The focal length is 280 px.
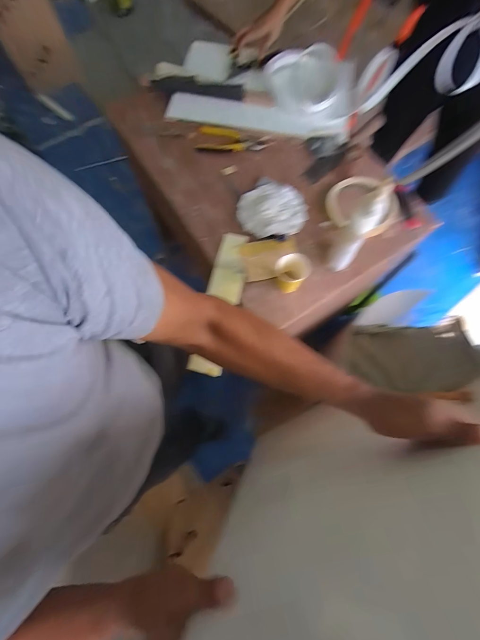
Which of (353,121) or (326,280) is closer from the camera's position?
(326,280)

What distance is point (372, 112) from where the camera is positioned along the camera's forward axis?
86.8 cm

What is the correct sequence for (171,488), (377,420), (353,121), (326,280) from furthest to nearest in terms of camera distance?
1. (171,488)
2. (353,121)
3. (326,280)
4. (377,420)

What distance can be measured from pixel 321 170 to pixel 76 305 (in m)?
0.871

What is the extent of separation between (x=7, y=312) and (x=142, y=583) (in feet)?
1.114

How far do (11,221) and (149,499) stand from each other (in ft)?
4.747

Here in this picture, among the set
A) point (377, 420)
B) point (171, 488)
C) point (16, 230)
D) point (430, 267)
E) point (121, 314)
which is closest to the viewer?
point (16, 230)

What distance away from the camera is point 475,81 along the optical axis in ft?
2.096

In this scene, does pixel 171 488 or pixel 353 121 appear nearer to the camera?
pixel 353 121

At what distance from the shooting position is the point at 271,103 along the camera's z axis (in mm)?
940

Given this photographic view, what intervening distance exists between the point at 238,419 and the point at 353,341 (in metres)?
0.626

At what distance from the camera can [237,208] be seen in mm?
793

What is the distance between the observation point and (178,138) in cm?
88.2

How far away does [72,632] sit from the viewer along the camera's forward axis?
0.965ft

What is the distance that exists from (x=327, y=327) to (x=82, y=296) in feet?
5.097

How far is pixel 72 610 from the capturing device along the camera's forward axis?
30.4cm

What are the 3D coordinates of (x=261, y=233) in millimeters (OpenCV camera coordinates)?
(57, -237, 766)

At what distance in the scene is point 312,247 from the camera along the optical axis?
759 millimetres

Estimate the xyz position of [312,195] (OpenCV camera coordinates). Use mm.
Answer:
(208, -360, 811)

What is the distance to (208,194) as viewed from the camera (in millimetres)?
834

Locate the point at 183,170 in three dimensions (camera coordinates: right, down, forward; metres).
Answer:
(-0.177, -0.465, 0.872)

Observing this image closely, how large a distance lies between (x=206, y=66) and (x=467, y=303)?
1748mm

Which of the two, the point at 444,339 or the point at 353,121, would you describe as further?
the point at 444,339
